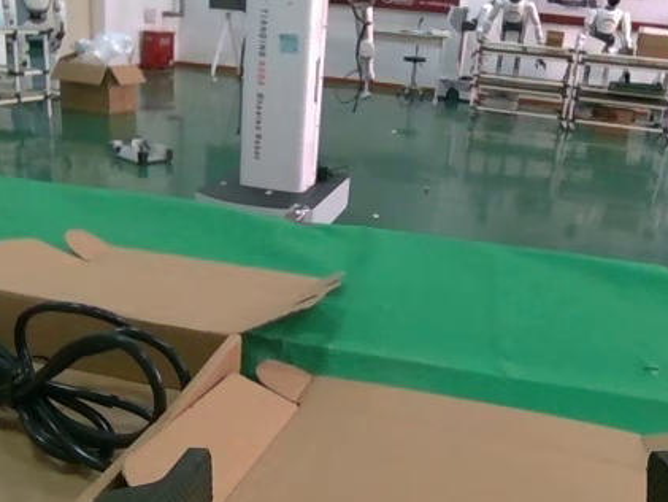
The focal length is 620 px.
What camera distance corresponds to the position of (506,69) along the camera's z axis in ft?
20.031

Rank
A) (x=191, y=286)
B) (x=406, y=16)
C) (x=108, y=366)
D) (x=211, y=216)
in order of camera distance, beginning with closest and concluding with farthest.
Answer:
(x=108, y=366) → (x=191, y=286) → (x=211, y=216) → (x=406, y=16)

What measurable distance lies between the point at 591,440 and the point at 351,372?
183mm

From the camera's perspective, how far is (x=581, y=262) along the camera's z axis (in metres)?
0.739

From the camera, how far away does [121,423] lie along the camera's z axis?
0.422 m

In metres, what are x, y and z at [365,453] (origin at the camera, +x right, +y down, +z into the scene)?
(0.020, 0.125, 0.395)

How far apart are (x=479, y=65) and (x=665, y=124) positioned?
1.880m

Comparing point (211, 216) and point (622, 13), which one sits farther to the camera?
point (622, 13)

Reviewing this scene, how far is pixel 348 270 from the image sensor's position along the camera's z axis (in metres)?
0.687

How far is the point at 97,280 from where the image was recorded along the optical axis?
58.7 cm

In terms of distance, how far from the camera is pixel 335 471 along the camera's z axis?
374 millimetres

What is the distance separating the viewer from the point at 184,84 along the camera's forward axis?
21.710 feet

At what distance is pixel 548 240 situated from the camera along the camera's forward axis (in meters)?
3.127

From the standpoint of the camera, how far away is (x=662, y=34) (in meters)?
5.601

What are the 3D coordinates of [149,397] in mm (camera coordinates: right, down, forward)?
(-127, 101, 450)

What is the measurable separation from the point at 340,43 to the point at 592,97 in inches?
101.20

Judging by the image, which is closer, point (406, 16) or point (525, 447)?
point (525, 447)

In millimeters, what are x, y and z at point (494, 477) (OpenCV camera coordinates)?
(97, 136, 378)

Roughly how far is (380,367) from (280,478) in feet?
0.537

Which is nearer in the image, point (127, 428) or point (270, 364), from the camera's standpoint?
point (127, 428)

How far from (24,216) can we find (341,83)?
5868mm

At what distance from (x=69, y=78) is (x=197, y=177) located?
2264 mm

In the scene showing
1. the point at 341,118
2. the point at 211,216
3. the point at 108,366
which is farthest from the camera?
the point at 341,118
